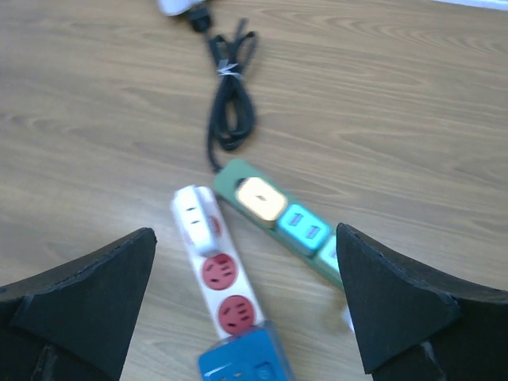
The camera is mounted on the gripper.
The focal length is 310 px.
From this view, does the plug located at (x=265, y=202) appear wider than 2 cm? yes
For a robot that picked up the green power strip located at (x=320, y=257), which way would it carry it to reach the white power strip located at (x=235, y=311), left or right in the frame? left
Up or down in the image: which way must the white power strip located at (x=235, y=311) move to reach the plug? up
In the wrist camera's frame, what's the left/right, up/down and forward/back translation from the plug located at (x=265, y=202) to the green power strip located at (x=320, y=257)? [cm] 4.6 cm to the right, 4.6 cm down, 1.4 cm back
